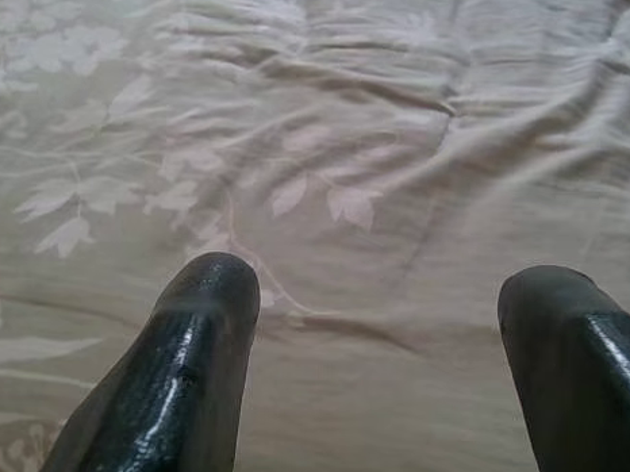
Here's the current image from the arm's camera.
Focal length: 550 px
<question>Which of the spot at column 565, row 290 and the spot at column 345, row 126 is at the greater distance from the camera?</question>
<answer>The spot at column 345, row 126.</answer>
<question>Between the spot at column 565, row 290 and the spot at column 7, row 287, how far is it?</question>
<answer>12.6 in.</answer>
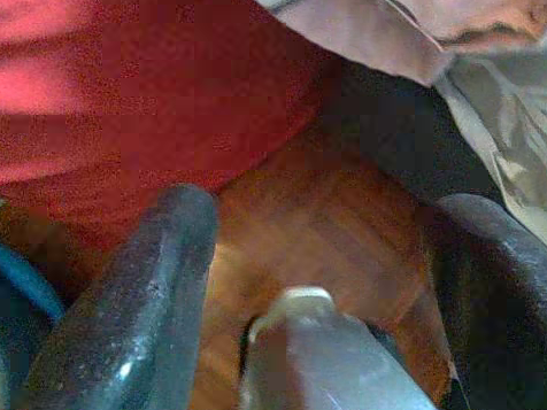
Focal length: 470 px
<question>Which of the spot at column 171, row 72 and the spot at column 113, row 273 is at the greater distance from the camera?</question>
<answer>The spot at column 171, row 72.</answer>
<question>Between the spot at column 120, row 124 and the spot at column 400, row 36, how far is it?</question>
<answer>8.6 in.</answer>
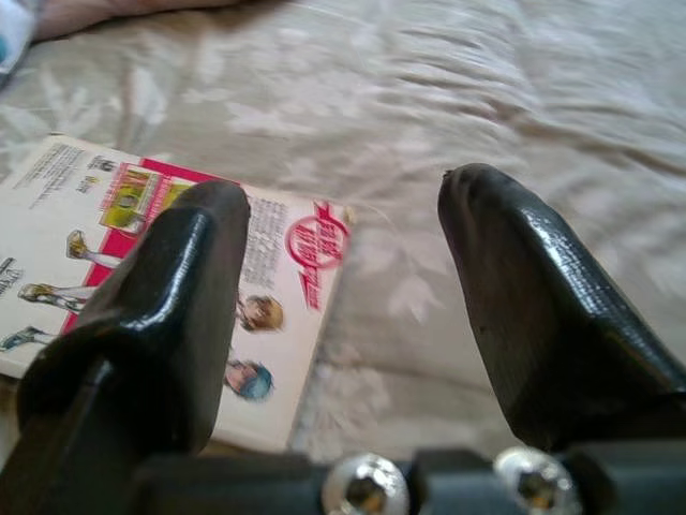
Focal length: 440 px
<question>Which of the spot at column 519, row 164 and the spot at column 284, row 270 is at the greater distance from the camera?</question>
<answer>The spot at column 519, row 164.</answer>
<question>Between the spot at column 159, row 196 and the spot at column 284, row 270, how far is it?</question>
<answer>3.7 in.</answer>
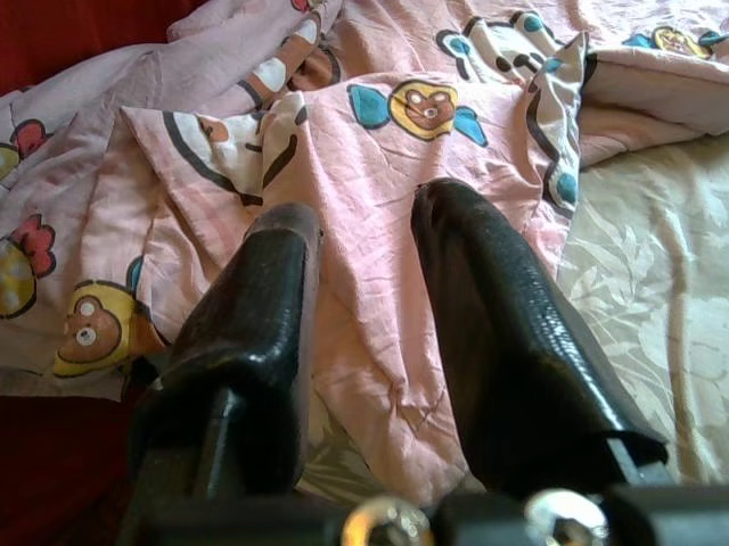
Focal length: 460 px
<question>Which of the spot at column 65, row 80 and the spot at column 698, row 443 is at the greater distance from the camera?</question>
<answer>The spot at column 65, row 80.</answer>
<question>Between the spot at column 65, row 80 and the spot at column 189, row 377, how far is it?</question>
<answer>20.1 in.</answer>
